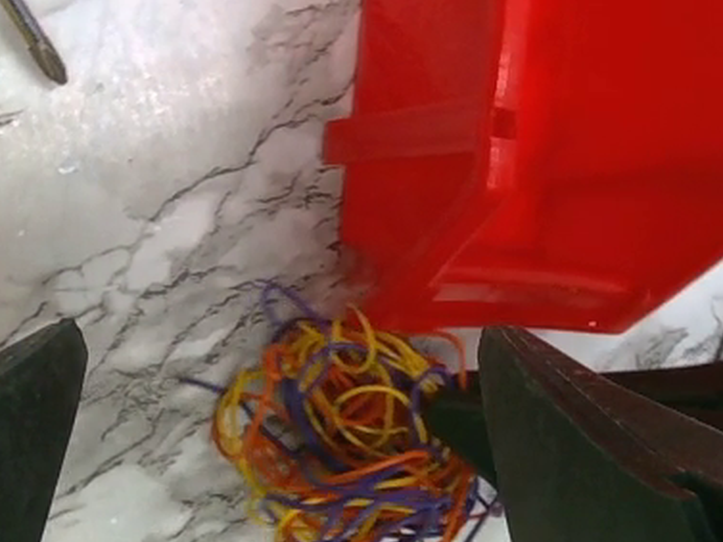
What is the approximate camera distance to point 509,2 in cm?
17.9

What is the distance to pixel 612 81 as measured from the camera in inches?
10.80

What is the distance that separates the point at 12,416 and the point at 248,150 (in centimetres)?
13.2

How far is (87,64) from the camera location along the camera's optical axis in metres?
0.198

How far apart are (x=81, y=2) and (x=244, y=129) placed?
5.8 centimetres

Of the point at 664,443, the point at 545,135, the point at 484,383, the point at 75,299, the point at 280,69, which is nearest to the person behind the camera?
the point at 664,443

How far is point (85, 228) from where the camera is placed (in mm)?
201

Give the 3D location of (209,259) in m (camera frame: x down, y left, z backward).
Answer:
(-0.004, 0.045, -0.223)

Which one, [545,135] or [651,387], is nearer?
[651,387]

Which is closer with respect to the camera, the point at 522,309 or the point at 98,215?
the point at 98,215

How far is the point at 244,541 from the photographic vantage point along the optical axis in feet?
0.776

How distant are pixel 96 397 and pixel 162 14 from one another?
0.110 m

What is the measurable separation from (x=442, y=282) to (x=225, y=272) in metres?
0.065

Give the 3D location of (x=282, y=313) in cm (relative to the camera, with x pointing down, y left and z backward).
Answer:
(1.3, 2.5, -23.8)

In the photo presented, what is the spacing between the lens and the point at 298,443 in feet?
0.769

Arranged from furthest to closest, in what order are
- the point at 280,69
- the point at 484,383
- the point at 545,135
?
the point at 545,135
the point at 280,69
the point at 484,383

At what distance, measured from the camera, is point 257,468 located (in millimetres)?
229

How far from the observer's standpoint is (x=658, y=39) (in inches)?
10.27

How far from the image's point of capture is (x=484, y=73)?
7.20 inches

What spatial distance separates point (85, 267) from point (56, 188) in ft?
0.074

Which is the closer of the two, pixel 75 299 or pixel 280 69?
pixel 75 299

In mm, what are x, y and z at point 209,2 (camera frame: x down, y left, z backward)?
(-79, 45, -216)

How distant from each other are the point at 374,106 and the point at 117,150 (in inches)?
3.10
